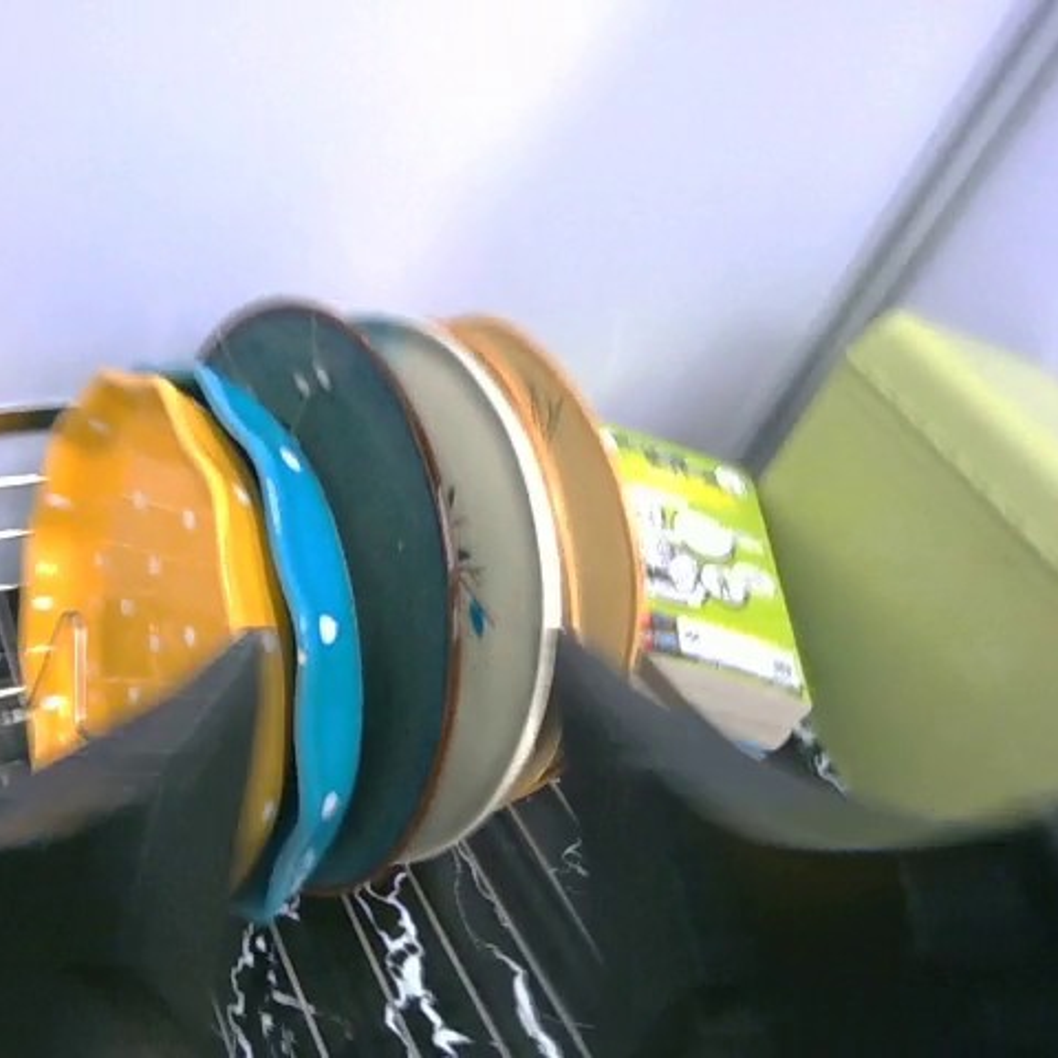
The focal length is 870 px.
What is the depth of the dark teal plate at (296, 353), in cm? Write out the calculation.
Physical size: about 17.6 cm
Edge pixels: (297, 303), (406, 841)
Size in the image = sqrt((406 - 297)^2 + (841 - 303)^2) = 549 px
Distance = focal length * physical size / size in the image = 870 * 17.6 / 549 = 27.9 cm
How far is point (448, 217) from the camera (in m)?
0.41
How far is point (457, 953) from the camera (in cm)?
36.1
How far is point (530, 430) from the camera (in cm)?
27.7
